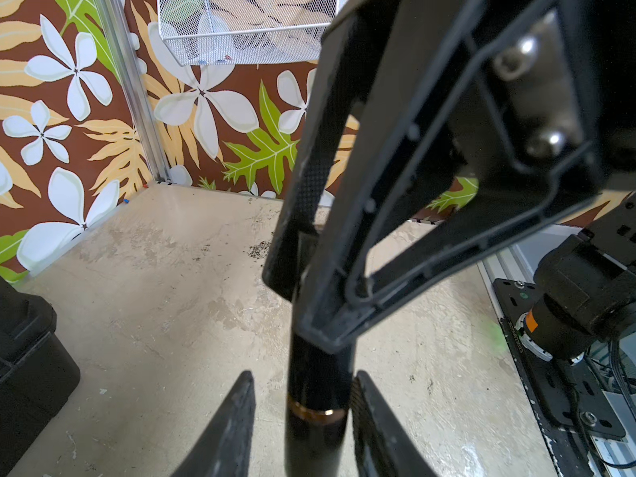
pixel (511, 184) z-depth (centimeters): 7
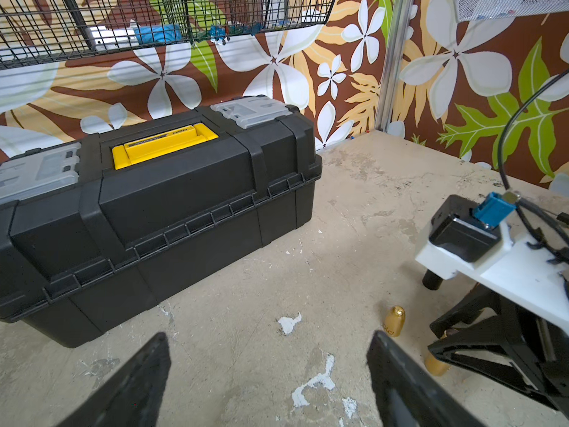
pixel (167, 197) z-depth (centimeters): 26
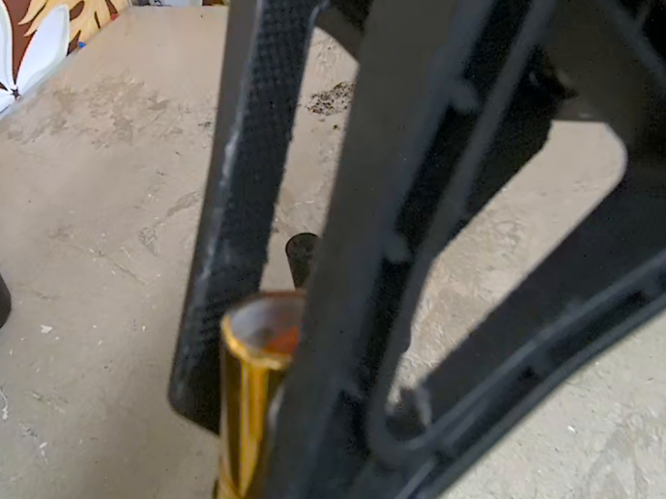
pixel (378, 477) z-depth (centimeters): 7
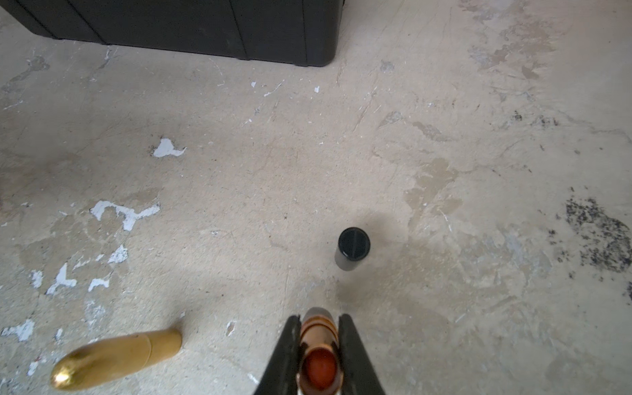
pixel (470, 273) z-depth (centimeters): 18
